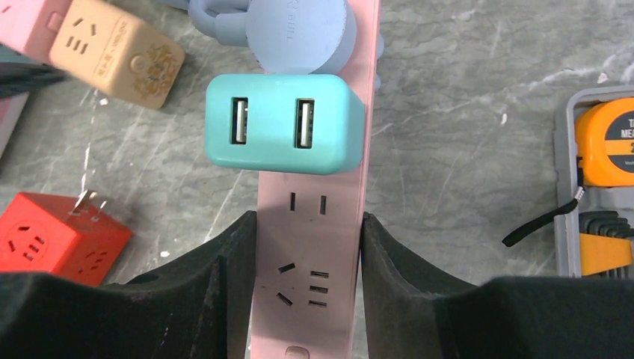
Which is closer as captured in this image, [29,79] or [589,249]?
[29,79]

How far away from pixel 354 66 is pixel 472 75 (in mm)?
161

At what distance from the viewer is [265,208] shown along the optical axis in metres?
0.136

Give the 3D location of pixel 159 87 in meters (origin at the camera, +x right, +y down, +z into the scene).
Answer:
(-0.129, -0.072, 0.254)

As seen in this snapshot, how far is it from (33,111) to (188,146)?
152 mm

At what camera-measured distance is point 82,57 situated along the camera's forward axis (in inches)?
8.59

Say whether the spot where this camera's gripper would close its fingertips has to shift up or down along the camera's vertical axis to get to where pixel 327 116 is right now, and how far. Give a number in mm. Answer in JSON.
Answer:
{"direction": "up", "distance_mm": 35}

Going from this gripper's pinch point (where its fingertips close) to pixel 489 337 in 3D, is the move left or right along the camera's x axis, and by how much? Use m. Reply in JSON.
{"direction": "right", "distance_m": 0.025}

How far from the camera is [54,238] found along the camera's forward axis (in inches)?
8.52

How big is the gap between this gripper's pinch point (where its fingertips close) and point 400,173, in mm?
122

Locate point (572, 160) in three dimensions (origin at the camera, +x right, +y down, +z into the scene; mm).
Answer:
(166, -12, 213)

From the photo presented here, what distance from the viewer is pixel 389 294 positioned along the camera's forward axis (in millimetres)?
75

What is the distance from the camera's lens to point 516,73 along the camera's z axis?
241 millimetres

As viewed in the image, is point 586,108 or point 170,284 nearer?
point 170,284

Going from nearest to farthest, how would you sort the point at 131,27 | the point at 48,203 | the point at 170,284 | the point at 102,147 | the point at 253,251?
1. the point at 170,284
2. the point at 253,251
3. the point at 131,27
4. the point at 48,203
5. the point at 102,147

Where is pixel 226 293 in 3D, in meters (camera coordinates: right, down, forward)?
(-0.026, 0.031, 0.088)

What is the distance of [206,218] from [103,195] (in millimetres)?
97

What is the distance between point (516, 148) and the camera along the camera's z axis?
240mm

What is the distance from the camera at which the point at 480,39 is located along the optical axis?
244 millimetres

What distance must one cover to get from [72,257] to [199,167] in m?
0.107

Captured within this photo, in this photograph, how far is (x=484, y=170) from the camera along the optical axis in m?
0.243

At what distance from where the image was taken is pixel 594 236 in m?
0.216

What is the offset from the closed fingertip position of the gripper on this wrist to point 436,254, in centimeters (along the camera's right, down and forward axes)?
(9.2, 4.0, 9.7)

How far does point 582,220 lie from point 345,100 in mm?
220

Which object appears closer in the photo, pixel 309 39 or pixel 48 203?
pixel 309 39

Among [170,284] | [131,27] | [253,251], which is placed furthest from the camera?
[131,27]
